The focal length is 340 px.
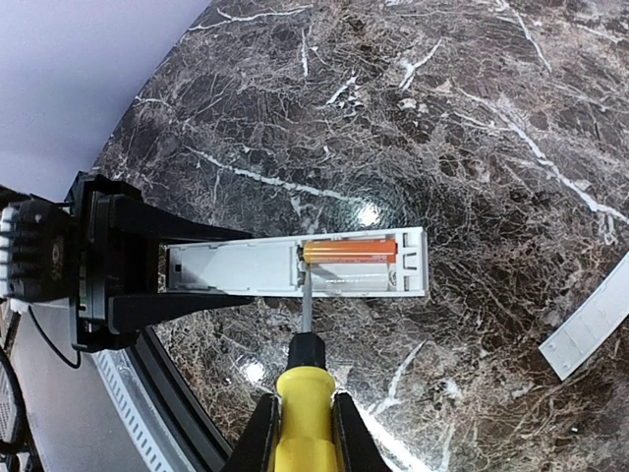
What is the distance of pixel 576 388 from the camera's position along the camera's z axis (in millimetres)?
150

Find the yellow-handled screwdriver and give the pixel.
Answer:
[305, 393]

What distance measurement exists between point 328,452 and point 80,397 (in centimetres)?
50.7

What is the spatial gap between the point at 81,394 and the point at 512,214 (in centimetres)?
56.6

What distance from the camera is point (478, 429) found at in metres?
0.174

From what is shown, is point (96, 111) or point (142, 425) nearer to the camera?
point (142, 425)

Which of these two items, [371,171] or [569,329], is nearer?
[569,329]

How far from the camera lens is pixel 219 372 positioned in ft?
0.922

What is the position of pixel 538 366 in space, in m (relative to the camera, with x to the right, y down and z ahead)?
(0.148, 0.082, 0.168)

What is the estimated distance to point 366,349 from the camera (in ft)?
0.745

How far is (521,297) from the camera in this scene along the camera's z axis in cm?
18.6

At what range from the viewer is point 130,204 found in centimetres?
16.2

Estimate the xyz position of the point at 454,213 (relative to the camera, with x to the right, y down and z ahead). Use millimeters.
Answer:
(106, -16, 223)

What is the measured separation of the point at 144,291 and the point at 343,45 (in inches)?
11.94

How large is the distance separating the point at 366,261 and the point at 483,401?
135 mm

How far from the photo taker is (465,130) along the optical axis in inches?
9.18

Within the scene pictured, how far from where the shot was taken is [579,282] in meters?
0.168

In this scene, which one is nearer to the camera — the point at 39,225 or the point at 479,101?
the point at 39,225
